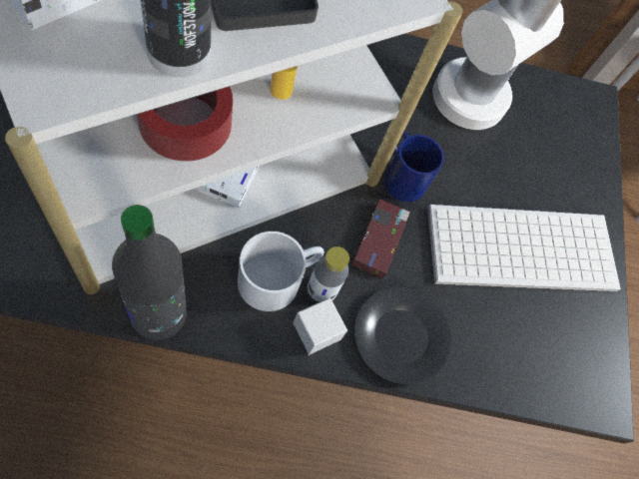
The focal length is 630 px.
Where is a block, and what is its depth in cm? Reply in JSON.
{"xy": [319, 325], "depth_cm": 85.3}
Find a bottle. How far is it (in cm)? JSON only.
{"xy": [149, 276], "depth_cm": 67.6}
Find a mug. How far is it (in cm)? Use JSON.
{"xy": [418, 160], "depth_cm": 101.5}
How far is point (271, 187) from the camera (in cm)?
96.6
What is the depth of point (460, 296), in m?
0.96
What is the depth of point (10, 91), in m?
0.55
